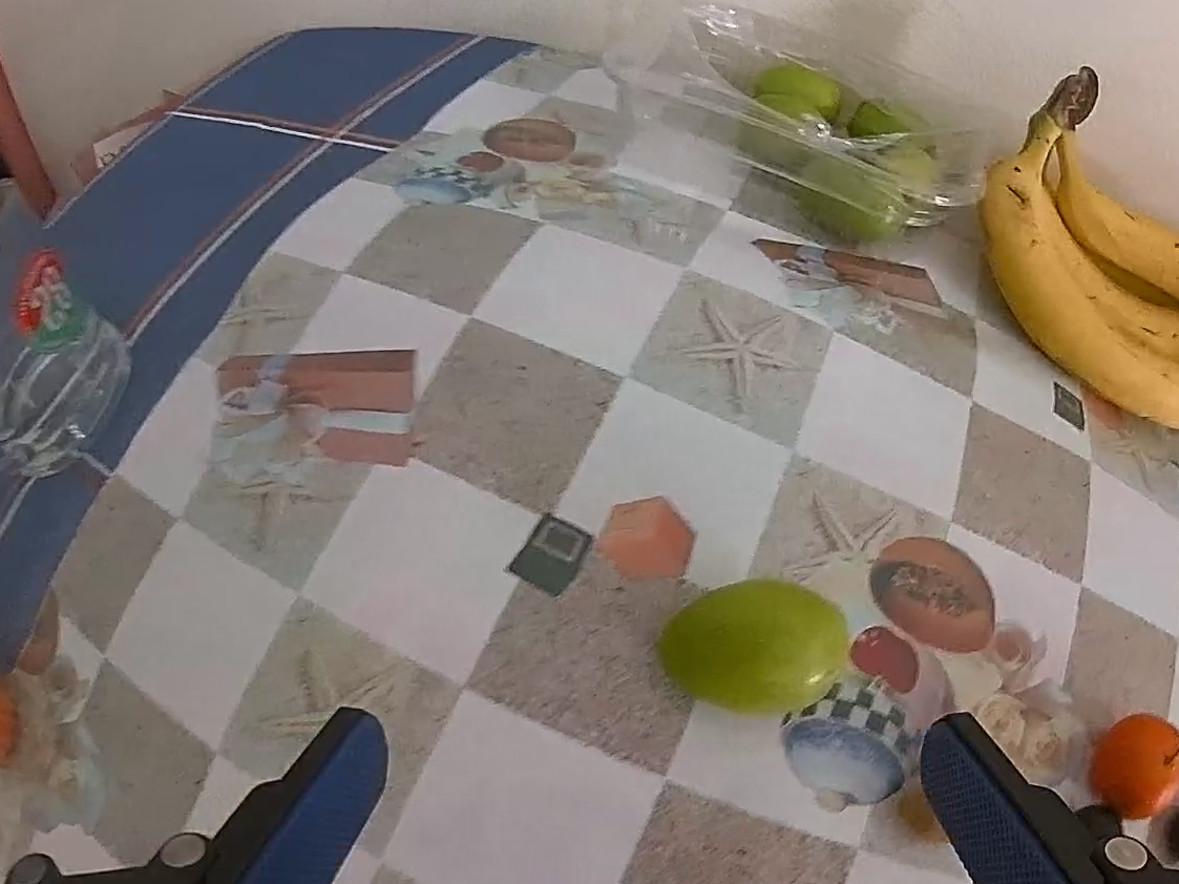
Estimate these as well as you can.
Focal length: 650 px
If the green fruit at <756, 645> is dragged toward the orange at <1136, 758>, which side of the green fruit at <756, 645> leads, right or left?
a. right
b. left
a

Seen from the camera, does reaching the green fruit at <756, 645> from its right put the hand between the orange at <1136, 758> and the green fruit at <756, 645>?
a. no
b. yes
b

